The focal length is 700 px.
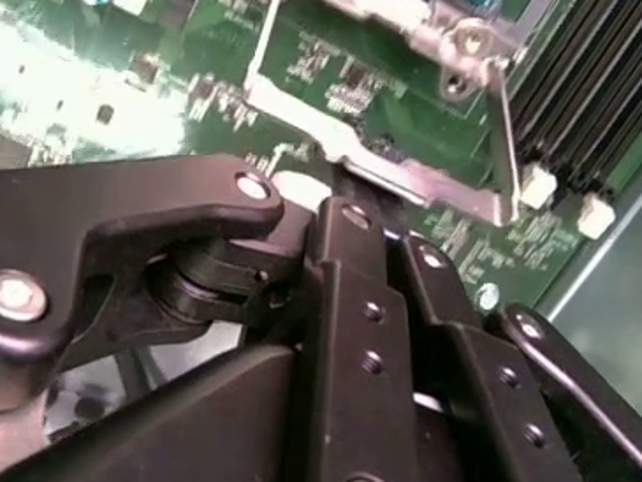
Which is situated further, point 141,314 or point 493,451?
point 141,314

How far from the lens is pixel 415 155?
0.654ft

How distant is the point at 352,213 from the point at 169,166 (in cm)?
3.5

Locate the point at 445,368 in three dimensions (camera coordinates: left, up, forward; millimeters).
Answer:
(-17, -18, 99)

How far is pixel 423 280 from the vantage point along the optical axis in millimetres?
118

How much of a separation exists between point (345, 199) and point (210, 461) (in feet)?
0.223

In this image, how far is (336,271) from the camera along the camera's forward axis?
9.9 centimetres

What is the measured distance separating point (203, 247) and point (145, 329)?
15mm

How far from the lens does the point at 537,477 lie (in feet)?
0.257

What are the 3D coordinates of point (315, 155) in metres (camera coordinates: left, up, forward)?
(0.002, 0.023, 0.192)

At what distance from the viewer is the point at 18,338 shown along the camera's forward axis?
66 millimetres

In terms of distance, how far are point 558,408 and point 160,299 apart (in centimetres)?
6.4

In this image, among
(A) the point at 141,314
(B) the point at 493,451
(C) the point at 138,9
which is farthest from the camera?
(C) the point at 138,9

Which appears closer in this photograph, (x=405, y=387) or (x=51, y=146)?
(x=405, y=387)

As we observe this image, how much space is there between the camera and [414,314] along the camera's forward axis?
112 millimetres

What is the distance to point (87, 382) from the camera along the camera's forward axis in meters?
0.237

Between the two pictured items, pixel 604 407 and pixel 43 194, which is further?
pixel 604 407

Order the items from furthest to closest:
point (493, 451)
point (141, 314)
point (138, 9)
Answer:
point (138, 9) → point (141, 314) → point (493, 451)

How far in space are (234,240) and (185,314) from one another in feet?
0.045

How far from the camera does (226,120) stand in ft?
0.622

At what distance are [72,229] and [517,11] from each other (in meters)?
0.140

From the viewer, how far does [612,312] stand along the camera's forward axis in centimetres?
19.8

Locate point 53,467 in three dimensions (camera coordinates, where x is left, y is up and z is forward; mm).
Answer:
(23, -20, 60)
